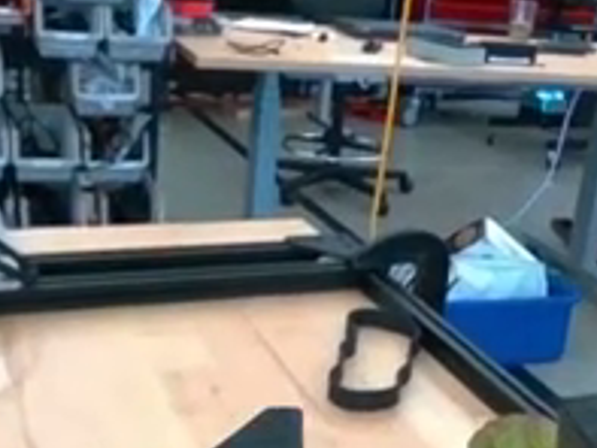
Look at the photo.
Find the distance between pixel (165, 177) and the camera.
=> 3.48m
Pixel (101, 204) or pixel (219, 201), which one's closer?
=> Pixel (101, 204)
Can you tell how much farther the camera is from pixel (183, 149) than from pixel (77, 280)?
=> 3.06m
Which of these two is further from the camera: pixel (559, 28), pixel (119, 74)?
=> Pixel (559, 28)
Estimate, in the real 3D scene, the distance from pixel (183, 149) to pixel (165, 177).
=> 0.35m
